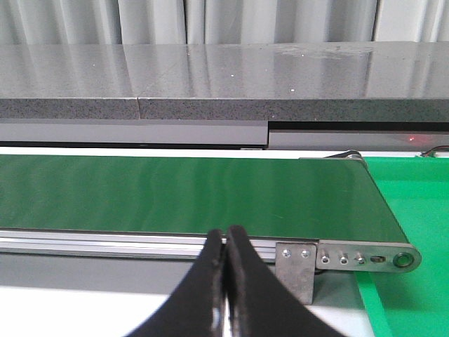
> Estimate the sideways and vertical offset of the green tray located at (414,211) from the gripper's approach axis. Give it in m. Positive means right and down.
0.236, 0.143
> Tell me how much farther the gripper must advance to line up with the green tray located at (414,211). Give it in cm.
29.2
